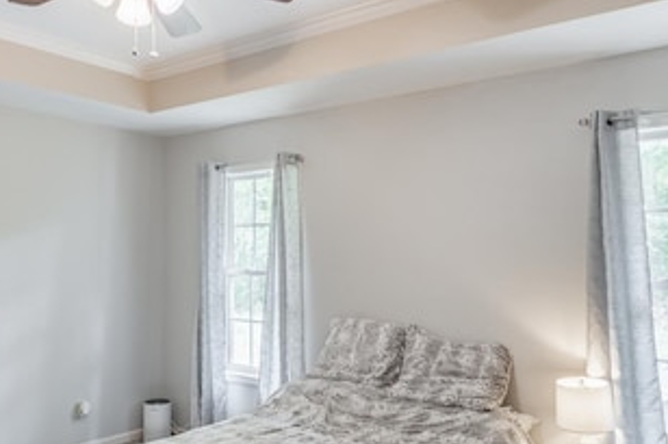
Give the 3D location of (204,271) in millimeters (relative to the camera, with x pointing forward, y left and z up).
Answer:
(4408, 936, -372)

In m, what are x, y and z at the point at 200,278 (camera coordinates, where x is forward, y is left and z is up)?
(4.47, 0.98, -0.43)

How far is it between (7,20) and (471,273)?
9.26 ft

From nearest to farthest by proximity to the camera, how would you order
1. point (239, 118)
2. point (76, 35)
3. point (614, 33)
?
point (614, 33)
point (76, 35)
point (239, 118)

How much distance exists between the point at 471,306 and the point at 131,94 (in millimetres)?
2544

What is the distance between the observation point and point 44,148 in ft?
13.7

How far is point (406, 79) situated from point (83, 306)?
2.73 m

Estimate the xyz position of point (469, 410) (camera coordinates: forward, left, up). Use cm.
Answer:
(303, -67, -95)

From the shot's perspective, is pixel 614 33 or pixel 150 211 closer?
pixel 614 33

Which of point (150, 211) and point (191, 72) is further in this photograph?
point (150, 211)

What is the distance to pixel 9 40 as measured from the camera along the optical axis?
3455mm

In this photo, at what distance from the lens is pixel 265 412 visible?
335cm

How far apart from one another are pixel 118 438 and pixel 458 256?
114 inches

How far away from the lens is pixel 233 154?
451cm

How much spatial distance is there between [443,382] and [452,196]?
1.03 m

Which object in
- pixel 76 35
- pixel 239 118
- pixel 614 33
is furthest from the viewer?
pixel 239 118

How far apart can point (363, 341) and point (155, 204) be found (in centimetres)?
219

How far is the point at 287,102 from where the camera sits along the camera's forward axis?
3.89m

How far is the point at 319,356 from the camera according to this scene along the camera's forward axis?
378 cm

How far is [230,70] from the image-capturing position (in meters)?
3.73

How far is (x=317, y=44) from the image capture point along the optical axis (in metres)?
3.38

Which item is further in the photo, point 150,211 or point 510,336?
point 150,211

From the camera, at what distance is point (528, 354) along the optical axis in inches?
125
